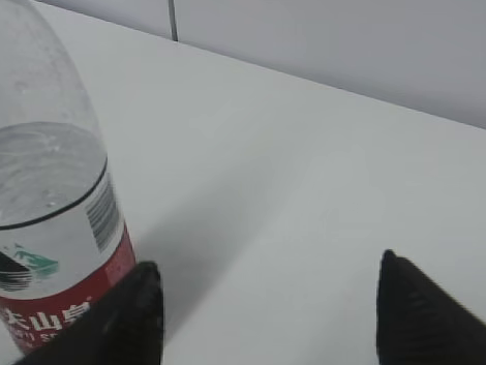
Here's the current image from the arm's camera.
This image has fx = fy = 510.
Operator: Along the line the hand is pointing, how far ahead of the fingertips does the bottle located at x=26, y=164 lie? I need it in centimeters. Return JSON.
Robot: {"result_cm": 5.8}
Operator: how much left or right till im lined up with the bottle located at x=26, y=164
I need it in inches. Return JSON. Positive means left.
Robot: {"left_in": 3.1}
